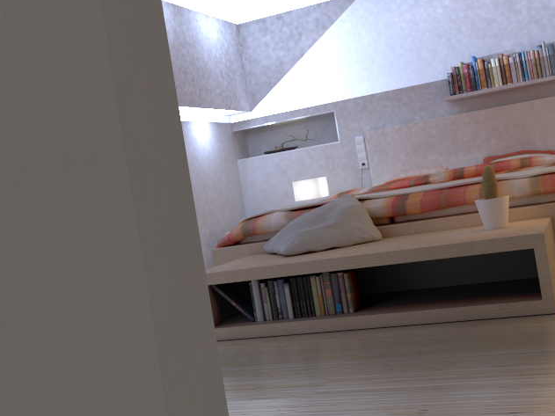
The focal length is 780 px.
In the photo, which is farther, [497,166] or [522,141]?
[522,141]

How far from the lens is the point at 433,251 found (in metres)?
3.08

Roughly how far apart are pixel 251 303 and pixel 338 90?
3734 millimetres

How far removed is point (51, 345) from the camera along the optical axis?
1.38 m

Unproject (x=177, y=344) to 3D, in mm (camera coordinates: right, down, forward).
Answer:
(-175, 238, 1364)

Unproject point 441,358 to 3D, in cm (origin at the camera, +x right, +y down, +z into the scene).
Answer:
(53, 48, 255)

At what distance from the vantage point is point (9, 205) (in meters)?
1.39

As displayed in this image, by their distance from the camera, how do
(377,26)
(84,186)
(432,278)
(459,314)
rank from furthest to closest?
(377,26), (432,278), (459,314), (84,186)

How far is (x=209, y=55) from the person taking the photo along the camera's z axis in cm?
661

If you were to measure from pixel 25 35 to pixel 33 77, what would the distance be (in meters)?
0.08

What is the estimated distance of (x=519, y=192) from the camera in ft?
12.0

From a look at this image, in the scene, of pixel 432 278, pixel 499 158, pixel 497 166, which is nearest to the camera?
pixel 432 278

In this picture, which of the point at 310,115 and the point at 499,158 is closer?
the point at 499,158

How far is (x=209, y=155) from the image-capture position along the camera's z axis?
6.85 m

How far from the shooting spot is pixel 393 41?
675 centimetres

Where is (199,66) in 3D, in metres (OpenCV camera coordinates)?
(-0.65, -1.17, 6.40)

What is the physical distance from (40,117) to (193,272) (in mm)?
393

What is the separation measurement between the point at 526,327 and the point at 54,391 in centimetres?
190

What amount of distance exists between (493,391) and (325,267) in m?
1.23

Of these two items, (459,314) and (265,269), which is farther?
(265,269)

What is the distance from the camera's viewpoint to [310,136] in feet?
24.3

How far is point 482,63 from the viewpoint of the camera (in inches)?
248

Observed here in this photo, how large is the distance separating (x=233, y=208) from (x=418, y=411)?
5.19m
